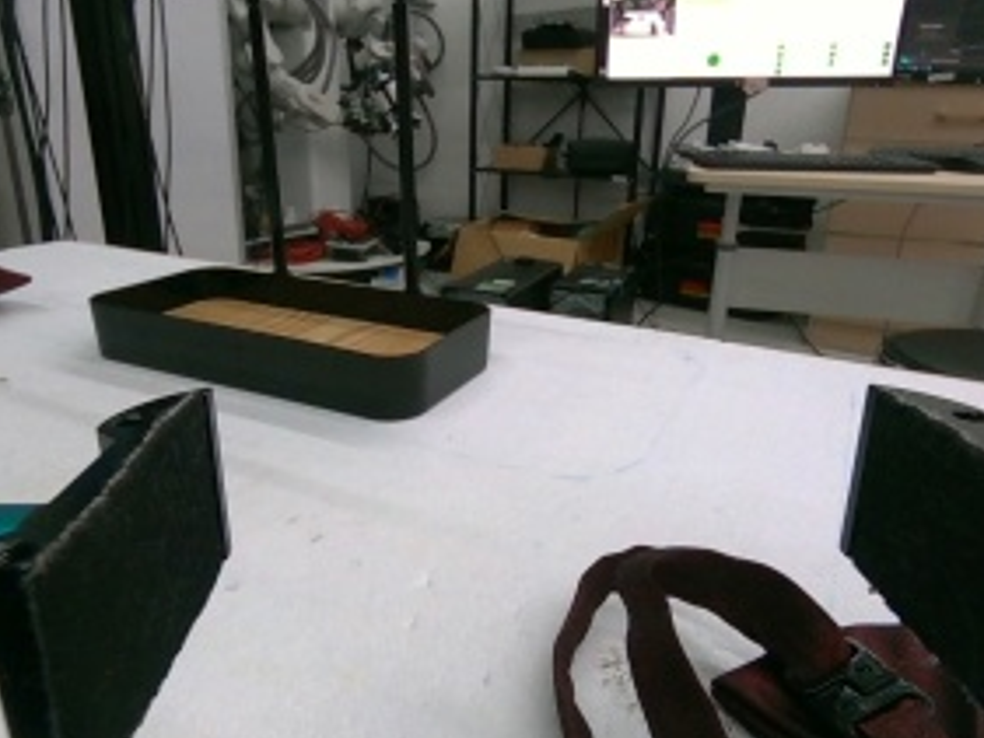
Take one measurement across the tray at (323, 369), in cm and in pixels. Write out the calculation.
Physical size ≈ 20.2 cm
Edge pixels: (91, 309), (482, 370)
Size in the image = √((482 - 91)² + (370 - 309)²) = 396 px
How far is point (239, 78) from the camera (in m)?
2.69
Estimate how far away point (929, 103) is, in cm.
213.0
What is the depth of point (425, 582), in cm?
22.2
